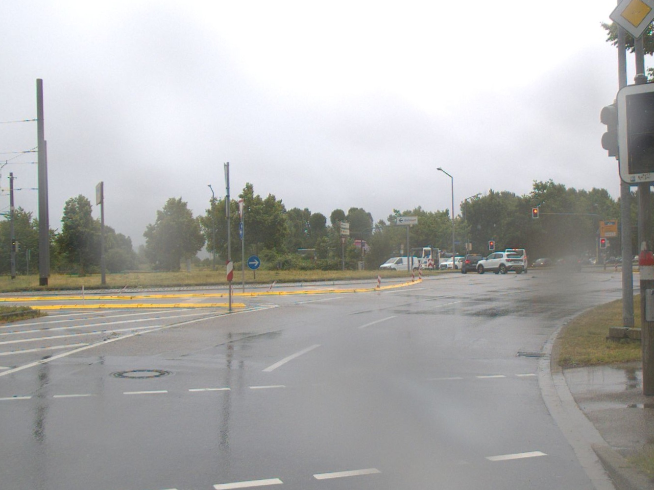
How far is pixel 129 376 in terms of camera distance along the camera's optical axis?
9.86m

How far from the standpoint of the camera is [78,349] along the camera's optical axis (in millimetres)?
12536

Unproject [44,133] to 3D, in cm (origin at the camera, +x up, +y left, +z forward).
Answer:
(459, 1219, 3491)

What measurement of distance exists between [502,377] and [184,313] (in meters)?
12.0

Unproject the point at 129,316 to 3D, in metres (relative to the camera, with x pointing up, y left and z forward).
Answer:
(-1.60, 4.60, 18.72)

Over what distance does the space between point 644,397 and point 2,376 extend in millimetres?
7642

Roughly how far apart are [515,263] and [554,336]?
44.9 metres

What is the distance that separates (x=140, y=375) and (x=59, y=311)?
12.1 m

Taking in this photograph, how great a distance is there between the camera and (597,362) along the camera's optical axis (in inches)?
422

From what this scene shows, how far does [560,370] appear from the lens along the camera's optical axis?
10.4 metres

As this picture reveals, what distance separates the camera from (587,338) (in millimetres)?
12725

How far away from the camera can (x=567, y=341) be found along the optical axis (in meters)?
12.4

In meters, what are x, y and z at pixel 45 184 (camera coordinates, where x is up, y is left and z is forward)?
(2.50, 12.19, 34.97)

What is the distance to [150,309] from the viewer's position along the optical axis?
70.1ft

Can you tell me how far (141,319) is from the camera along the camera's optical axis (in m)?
18.1

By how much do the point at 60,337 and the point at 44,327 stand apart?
205cm

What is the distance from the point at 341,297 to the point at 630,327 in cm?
1205

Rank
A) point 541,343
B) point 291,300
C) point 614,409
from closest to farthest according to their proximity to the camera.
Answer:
point 614,409 → point 541,343 → point 291,300

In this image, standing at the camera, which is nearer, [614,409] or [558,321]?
[614,409]

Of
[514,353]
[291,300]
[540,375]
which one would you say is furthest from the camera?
[291,300]

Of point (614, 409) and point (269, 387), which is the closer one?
point (614, 409)

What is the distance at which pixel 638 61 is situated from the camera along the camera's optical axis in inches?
331

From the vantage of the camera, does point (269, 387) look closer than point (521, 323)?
Yes
